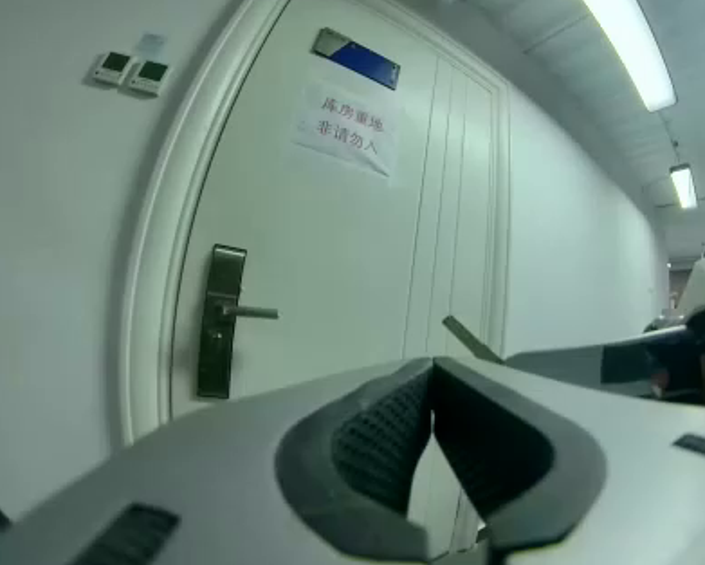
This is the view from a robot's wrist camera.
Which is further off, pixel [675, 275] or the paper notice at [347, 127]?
pixel [675, 275]
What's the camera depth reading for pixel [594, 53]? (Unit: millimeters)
approx. 774 millimeters
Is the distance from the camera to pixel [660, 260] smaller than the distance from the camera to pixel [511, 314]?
no
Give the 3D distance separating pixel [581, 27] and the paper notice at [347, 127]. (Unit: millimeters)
approx. 1436 millimeters
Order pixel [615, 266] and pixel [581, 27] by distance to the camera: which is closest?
pixel [581, 27]
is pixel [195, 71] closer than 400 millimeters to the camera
no
